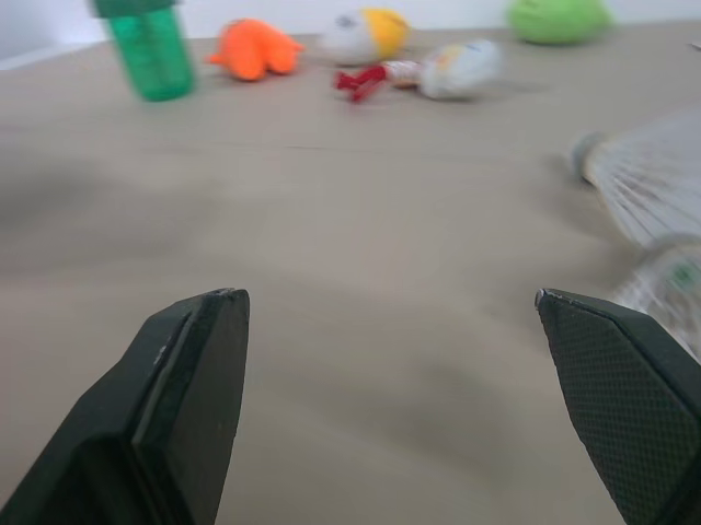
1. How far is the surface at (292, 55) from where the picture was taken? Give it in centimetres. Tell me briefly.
Approximately 49.8 cm.
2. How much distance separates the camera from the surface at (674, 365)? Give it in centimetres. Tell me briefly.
Approximately 6.4 cm.
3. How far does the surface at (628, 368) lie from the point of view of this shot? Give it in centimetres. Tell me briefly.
Depth: 6.9 cm.
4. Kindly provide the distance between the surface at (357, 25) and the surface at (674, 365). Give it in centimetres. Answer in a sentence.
It comes to 48.7 cm.
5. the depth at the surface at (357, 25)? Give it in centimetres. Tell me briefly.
Estimated at 46.4 cm.
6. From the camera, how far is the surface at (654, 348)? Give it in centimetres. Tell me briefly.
About 6.8 cm.
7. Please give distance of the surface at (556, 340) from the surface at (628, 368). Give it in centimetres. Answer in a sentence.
It's about 2.5 cm.
